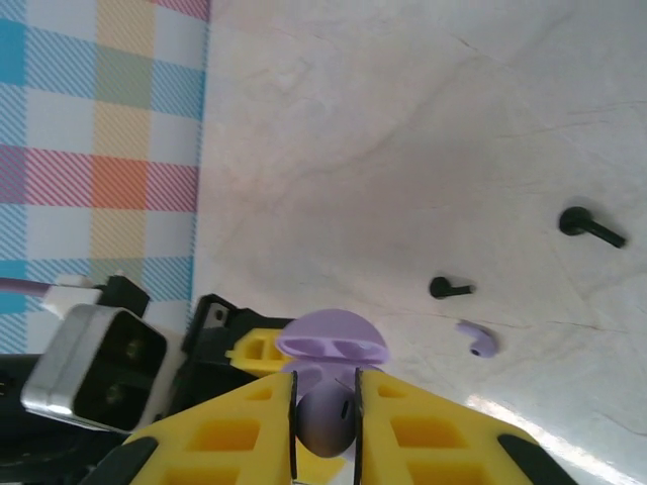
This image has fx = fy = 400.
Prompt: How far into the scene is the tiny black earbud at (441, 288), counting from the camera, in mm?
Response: 283 millimeters

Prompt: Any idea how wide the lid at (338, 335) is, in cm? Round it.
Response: 2 centimeters

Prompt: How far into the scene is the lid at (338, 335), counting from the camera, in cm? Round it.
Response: 15 centimeters

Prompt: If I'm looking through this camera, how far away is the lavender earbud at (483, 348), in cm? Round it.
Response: 26 centimeters

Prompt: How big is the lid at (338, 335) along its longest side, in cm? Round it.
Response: 4 centimeters

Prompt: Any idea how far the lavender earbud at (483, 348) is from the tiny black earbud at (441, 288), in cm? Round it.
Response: 5 centimeters

